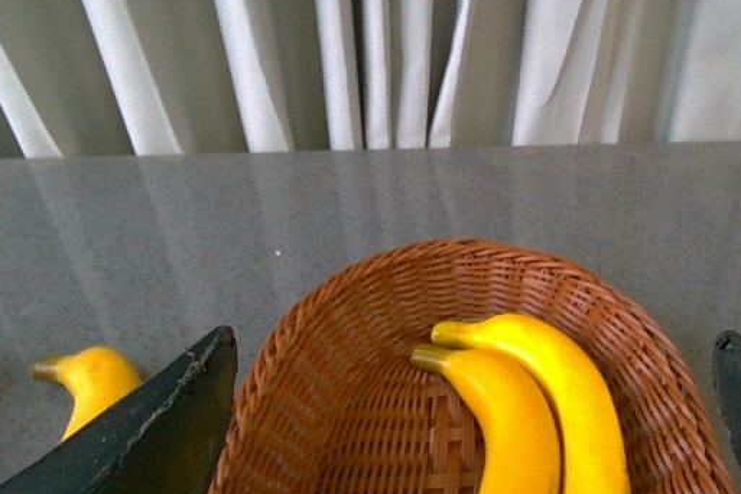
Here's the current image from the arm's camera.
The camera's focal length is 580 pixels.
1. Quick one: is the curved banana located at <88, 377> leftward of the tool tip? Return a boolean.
True
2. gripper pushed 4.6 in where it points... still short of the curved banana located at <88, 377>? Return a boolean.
True
